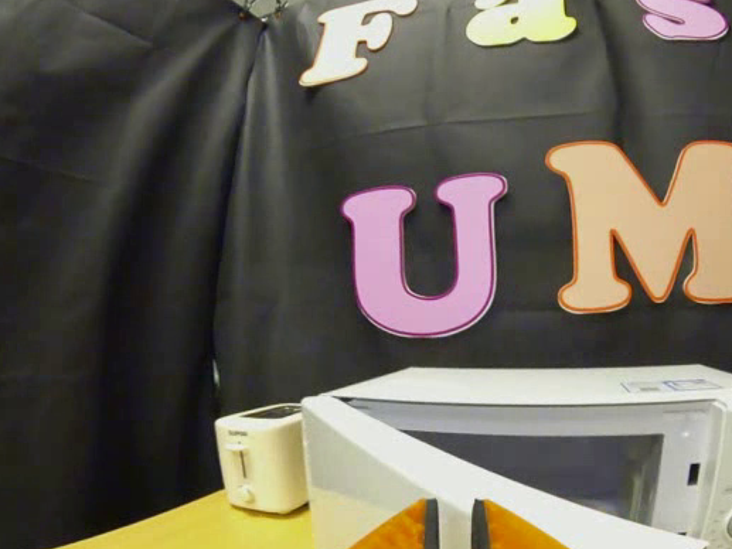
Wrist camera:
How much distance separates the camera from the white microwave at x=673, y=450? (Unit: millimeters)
~244 mm
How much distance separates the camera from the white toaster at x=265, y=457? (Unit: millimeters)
~583 mm
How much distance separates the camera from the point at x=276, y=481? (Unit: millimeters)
~581 mm
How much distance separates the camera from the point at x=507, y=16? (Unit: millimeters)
~765 mm
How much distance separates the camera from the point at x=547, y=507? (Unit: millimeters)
~122 mm
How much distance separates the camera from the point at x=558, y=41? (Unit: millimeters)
~698 mm
